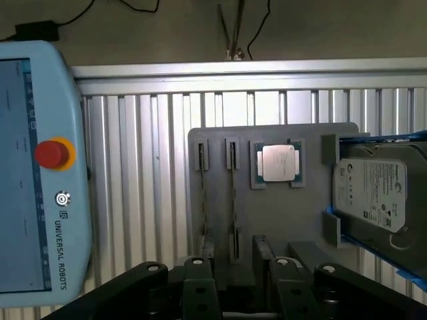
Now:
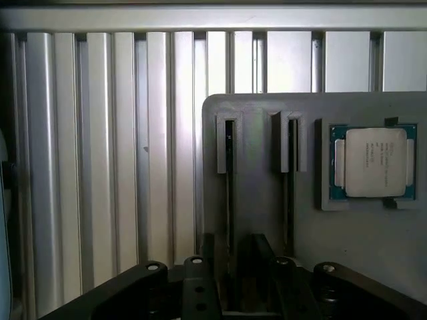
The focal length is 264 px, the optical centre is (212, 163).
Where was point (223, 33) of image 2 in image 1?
[199, 94]
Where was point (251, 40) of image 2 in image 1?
[213, 97]
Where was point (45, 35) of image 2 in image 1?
[102, 97]
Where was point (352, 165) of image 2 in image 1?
[265, 164]
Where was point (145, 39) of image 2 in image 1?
[156, 98]
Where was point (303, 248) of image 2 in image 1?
[244, 210]
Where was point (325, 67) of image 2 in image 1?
[255, 110]
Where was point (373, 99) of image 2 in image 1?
[279, 128]
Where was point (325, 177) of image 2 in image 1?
[252, 171]
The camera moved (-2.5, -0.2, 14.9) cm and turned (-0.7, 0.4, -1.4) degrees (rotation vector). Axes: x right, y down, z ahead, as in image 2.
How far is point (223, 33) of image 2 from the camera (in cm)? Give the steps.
Same point in image 1: (199, 94)
Lens distortion: small
With the camera's turn undone = (199, 94) rotated by (0.7, -0.4, 1.4) degrees = (199, 90)
Disparity in y = 90 - 33 = 57 px
Pixels from centre = 90 - 163 = -73 px
Depth = (focal length · move down - pixels from centre · move ahead) / disparity = (264 · (-0.2) - (-73) · 14.9) / 57 = (-52.8 - (-1087.7)) / 57 = 1034.9 / 57 = 18.2 cm
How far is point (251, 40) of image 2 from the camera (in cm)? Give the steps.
Same point in image 1: (213, 97)
Lens distortion: small
With the camera's turn undone = (213, 97) rotated by (0.7, -0.4, 1.4) degrees = (213, 94)
Disparity in y = 94 - 40 = 54 px
Pixels from centre = 94 - 163 = -69 px
Depth = (focal length · move down - pixels from centre · move ahead) / disparity = (264 · (-0.2) - (-69) · 14.9) / 54 = (-52.8 - (-1028.1)) / 54 = 975.3 / 54 = 18.1 cm
